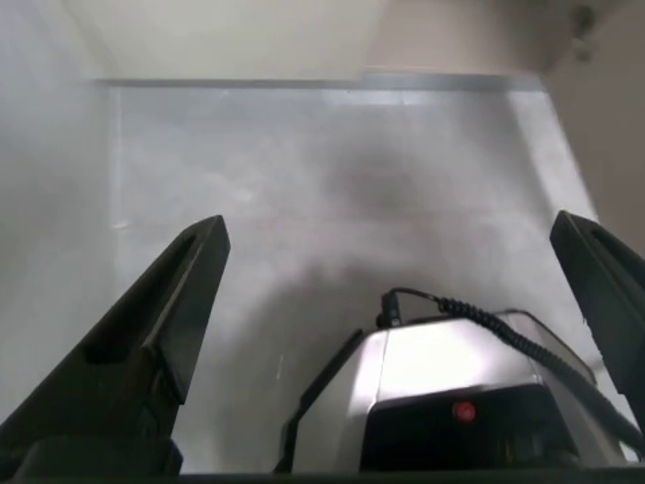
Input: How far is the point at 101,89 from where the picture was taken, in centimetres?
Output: approximately 71.6cm
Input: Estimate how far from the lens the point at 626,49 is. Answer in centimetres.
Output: approximately 61.2cm
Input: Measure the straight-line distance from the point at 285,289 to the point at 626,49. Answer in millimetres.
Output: approximately 653mm
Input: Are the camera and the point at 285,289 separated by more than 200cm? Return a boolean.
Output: false
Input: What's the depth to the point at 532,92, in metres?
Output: approximately 0.901m
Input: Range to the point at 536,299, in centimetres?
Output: approximately 84.3cm
